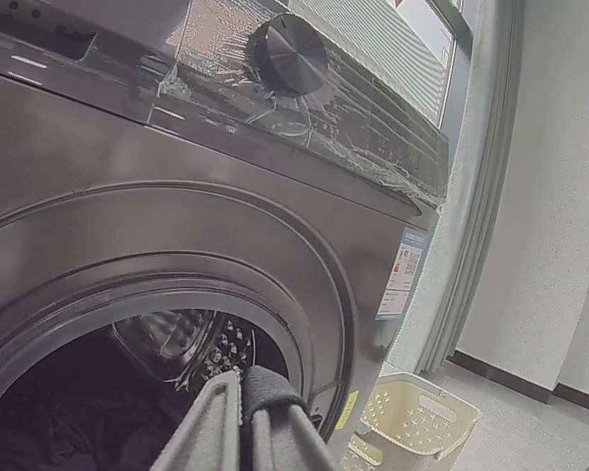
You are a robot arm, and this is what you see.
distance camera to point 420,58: 5.7 ft
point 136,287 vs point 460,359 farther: Point 460,359
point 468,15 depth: 6.3 ft
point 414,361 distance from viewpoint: 6.4 ft
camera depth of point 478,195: 6.4 ft
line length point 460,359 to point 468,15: 7.2 ft
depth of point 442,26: 6.0 ft
